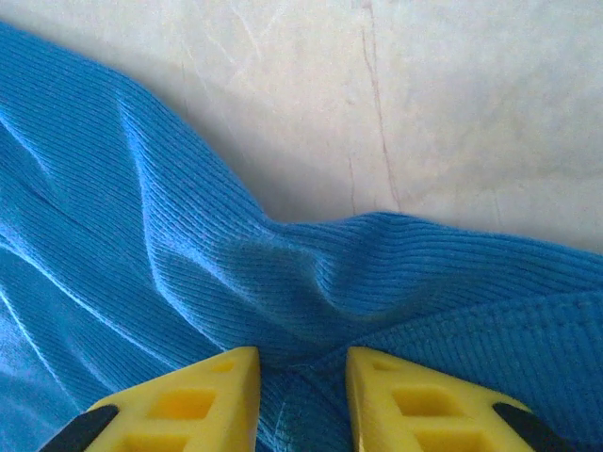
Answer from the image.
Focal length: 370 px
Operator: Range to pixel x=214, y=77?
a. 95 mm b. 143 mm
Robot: a
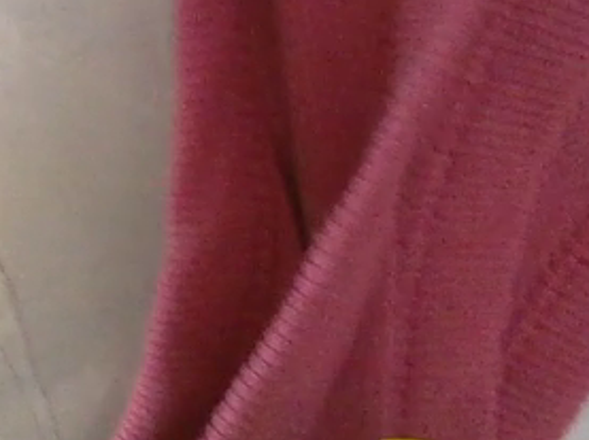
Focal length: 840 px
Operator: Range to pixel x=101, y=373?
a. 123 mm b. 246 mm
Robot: a
